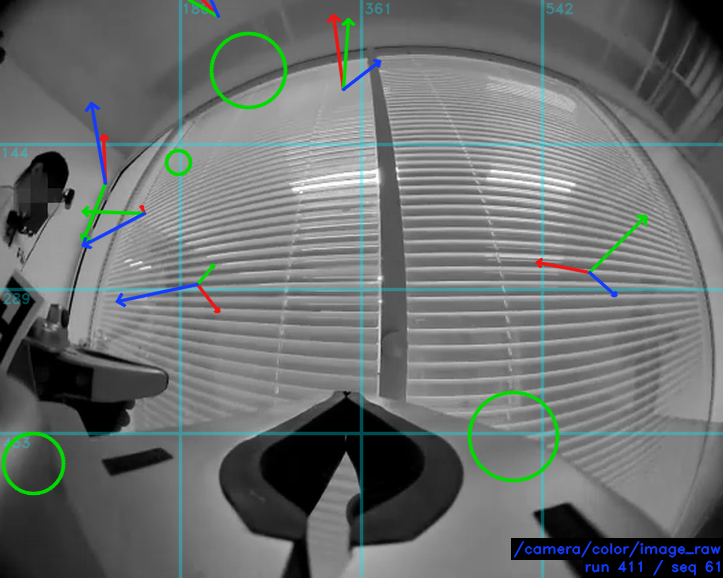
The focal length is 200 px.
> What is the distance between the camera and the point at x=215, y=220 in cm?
33.7 centimetres
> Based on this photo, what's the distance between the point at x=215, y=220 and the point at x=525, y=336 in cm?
55.8 centimetres
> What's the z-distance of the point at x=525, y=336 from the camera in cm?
21.6 centimetres
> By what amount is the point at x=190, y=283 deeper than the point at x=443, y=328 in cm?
6.6 centimetres
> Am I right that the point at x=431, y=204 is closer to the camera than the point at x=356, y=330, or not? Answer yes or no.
no
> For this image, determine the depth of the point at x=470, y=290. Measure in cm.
24.3 centimetres
